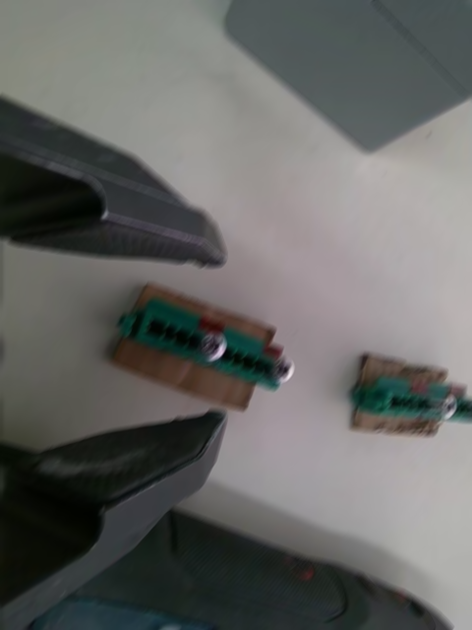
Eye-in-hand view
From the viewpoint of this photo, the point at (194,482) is 73 mm away.
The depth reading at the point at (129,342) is 103 mm.
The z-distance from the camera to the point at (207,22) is 120 mm.
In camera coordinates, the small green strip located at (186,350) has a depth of 101 mm.
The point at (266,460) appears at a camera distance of 118 mm.
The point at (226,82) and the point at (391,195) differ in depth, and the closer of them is the point at (226,82).
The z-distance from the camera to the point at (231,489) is 113 mm.
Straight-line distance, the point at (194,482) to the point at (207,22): 133 mm.
